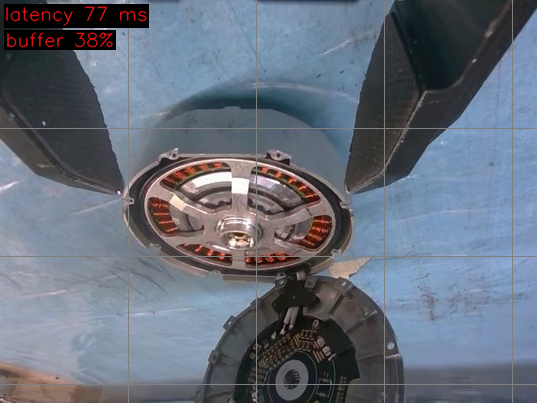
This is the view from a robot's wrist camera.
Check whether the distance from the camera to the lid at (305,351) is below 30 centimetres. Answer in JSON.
{"estimate": true}

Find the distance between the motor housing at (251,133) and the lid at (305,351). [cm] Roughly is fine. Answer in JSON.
{"estimate_cm": 9}

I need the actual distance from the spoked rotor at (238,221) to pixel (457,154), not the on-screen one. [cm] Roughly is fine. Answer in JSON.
{"estimate_cm": 10}

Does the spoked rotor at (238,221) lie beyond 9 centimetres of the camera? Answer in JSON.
{"estimate": true}

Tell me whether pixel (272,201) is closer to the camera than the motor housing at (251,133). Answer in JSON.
{"estimate": false}

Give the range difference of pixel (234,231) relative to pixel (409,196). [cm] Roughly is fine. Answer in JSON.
{"estimate_cm": -3}

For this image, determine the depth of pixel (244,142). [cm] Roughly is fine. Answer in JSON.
{"estimate_cm": 11}

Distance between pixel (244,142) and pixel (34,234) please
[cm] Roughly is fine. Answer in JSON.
{"estimate_cm": 19}

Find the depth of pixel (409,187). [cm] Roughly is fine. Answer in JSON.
{"estimate_cm": 16}

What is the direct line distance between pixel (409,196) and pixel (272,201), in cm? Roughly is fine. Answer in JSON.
{"estimate_cm": 8}

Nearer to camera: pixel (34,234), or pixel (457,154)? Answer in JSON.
{"estimate": "pixel (457,154)"}

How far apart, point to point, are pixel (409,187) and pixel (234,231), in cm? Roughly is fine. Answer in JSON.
{"estimate_cm": 9}

